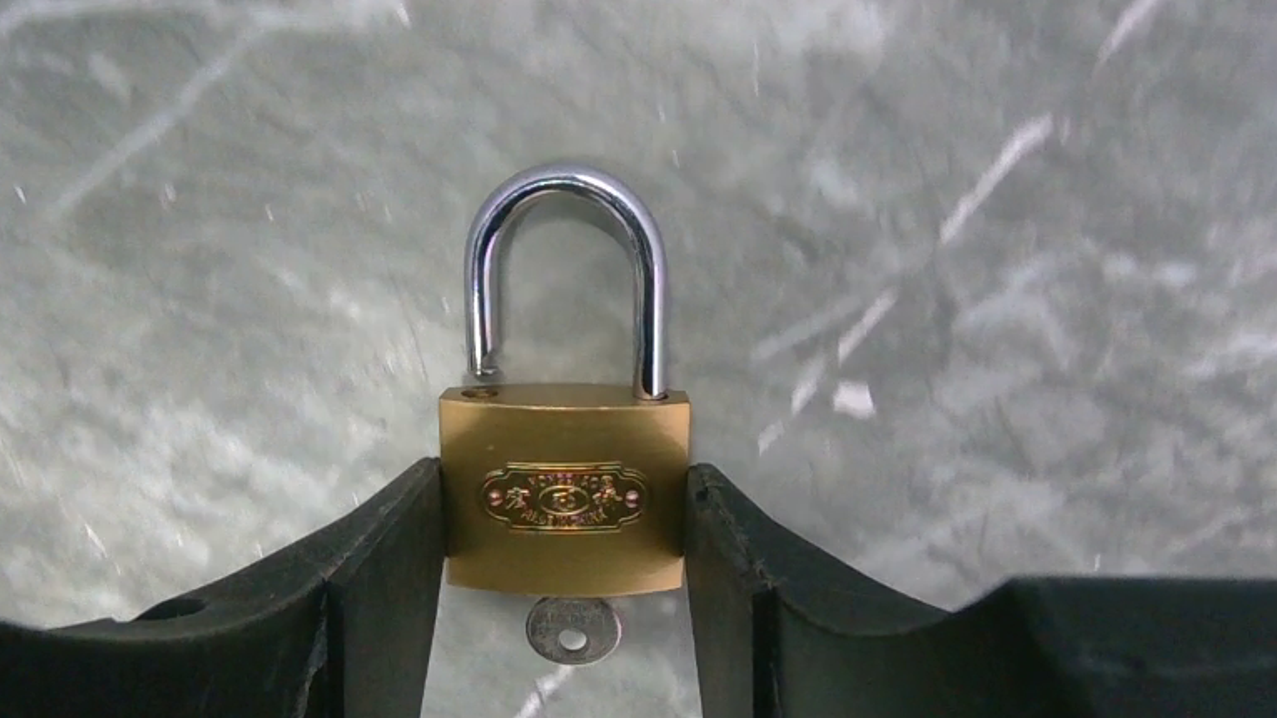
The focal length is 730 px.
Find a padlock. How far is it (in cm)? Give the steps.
Pixel: (563, 453)
Opposite edges: (565, 166), (565, 596)
Span in the image = 596 - 166 = 430 px
Physical span ≈ 8.2 cm
Distance from the camera = focal length × physical span / span in the image = 730 × 8.2 / 430 = 13.9 cm
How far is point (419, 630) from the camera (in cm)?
11.3
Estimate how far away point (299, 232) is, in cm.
14.2
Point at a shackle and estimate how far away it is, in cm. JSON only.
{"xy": [558, 177], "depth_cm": 13.7}
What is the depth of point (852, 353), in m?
0.146
